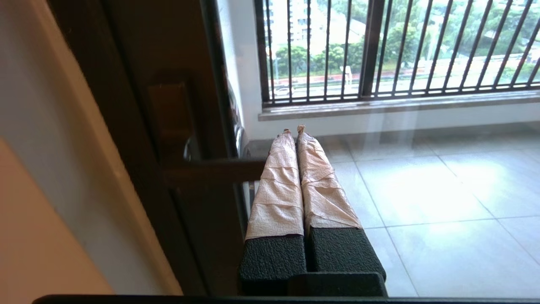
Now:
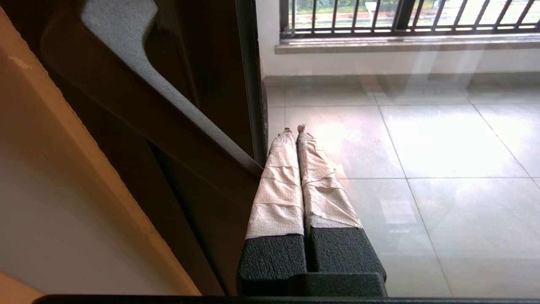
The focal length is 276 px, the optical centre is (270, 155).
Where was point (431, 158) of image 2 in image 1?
[406, 206]
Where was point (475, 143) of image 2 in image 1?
[443, 190]
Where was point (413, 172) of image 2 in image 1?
[391, 220]
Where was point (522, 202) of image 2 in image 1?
[491, 243]
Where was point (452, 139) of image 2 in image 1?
[422, 188]
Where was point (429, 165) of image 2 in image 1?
[405, 213]
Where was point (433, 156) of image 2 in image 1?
[407, 204]
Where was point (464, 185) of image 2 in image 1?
[438, 229]
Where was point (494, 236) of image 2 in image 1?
[472, 277]
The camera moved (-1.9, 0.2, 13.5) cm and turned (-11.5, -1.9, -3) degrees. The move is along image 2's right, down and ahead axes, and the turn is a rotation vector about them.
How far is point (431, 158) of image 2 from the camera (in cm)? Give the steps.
Same point in image 1: (406, 206)
Lens distortion: small
Corrected for the turn = (406, 206) rotated by (11.5, 1.9, 3) degrees = (413, 158)
Parallax in x = 413 − 431 = -18 px
Pixels from centre = 413 − 270 = 143 px
Depth = (focal length × move right − pixels from centre × move ahead) / parallax = (276 × (-1.9) − 143 × 13.5) / (-18) = (-524.4 − 1930.5) / (-18) = -2454.9 / (-18) = 136.4 cm
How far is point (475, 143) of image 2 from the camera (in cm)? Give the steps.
Same point in image 1: (443, 190)
Lens distortion: small
Corrected for the turn = (443, 190) rotated by (11.5, 1.9, 3) degrees = (454, 144)
Parallax in x = 454 − 475 = -21 px
Pixels from centre = 454 − 270 = 184 px
Depth = (focal length × move right − pixels from centre × move ahead) / parallax = (276 × (-1.9) − 184 × 13.5) / (-21) = (-524.4 − 2484) / (-21) = -3008.4 / (-21) = 143.3 cm
